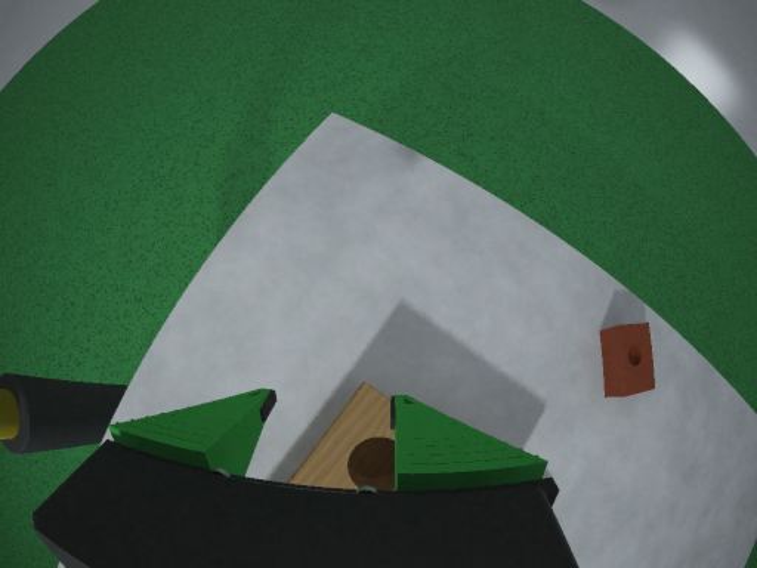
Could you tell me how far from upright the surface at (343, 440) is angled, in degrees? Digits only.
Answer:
90
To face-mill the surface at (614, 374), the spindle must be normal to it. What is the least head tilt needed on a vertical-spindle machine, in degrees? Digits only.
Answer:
90
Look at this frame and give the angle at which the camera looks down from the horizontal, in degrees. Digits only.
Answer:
72
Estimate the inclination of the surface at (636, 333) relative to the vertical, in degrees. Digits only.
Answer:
90
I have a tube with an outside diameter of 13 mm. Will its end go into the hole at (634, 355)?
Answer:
Yep
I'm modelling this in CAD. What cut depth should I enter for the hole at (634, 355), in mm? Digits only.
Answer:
7
